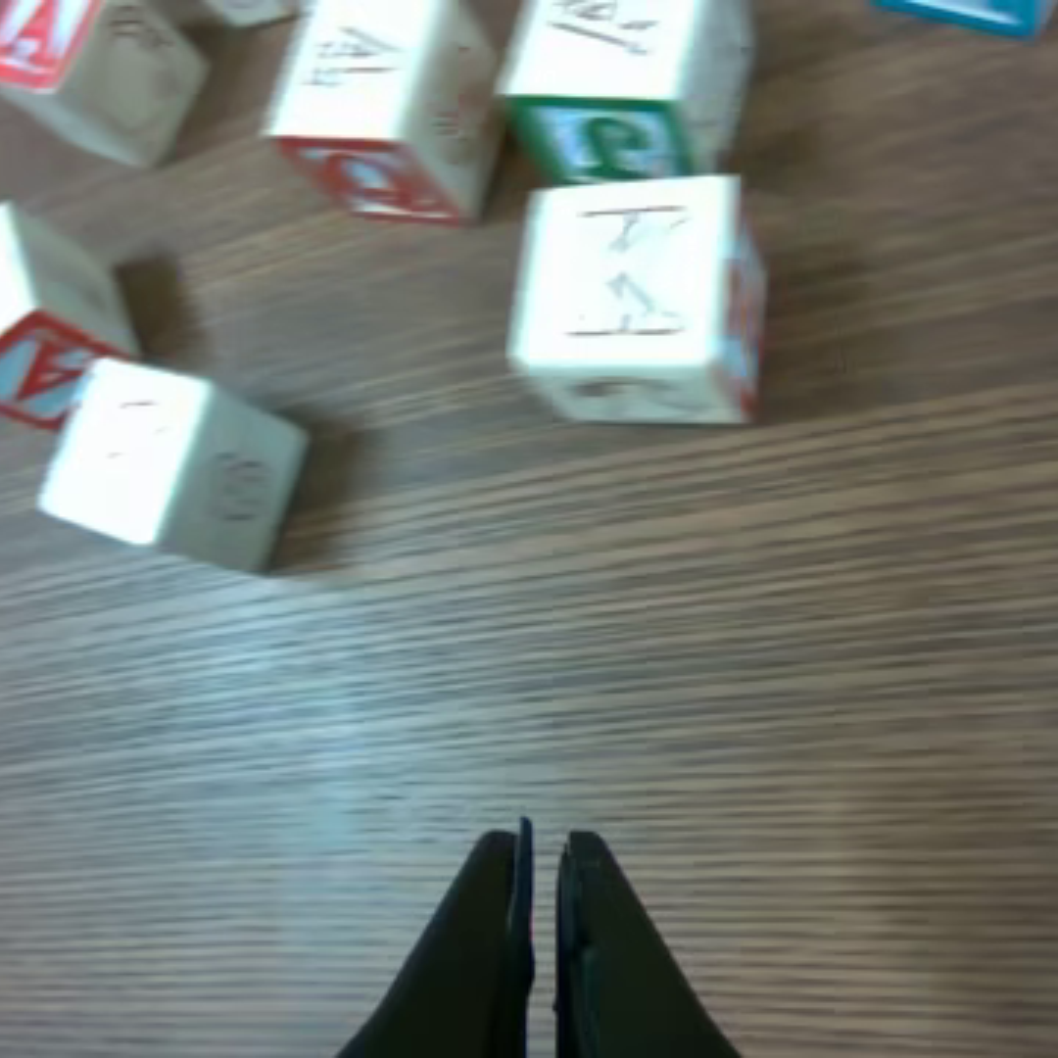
I need the width of the larger-looking cube at [642, 304]. Use inches. Digits only.

1.5

How far is the larger-looking cube at [642, 304] away from the green-faced cube at [627, 69], in inches? Digits only.

1.6

The green-faced cube at [627, 69] or the red-lettered cube at [13, 298], which one's closer?

green-faced cube

